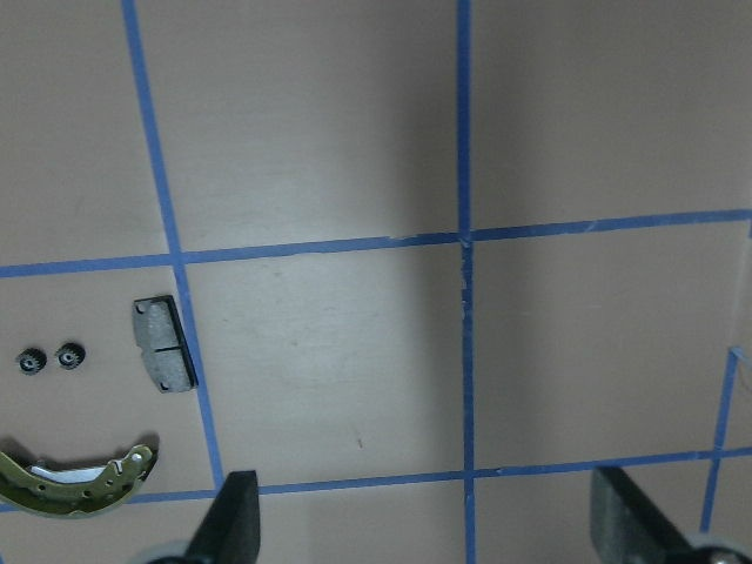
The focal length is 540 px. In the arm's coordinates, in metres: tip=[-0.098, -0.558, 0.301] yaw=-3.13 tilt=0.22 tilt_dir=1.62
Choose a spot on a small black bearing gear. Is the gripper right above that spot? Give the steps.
Small black bearing gear: pixel (32, 358)
Spot straight below the gripper: (390, 235)
Error right in the image ≈ -0.310 m
Error up in the image ≈ -0.104 m
Image right, in the arm's axes = (cos(yaw), sin(yaw)) = (cos(-3.13), sin(-3.13)) = (-1.000, -0.012)
Image up, in the arm's axes = (-sin(yaw), cos(yaw)) = (0.012, -1.000)
Move = error right × image right + error up × image up = -0.310 × (-1.000, -0.012) + (-0.104) × (0.012, -1.000) = (0.309, 0.108) m
Target = tip + move = (-0.098, -0.558) + (0.309, 0.108) = (0.211, -0.450) m
Length of the move = √(0.309² + 0.108²) = 0.327 m
Lined up (within 0.02 m)? 0.327 ≥ 0.02, so no
